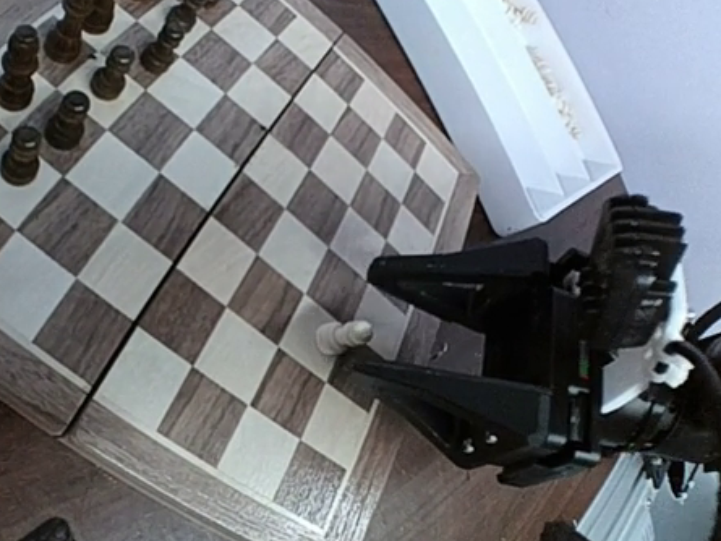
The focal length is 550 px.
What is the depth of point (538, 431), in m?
0.188
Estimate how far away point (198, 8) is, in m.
0.243
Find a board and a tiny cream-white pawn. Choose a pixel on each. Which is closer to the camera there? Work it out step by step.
Board: at (151, 289), depth ≈ 21.3 cm
Tiny cream-white pawn: at (336, 337), depth ≈ 25.5 cm
Compare the depths: 21.3 < 25.5
Closer: board
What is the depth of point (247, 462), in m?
0.216
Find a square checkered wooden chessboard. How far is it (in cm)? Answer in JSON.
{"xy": [86, 240], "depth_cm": 20.2}
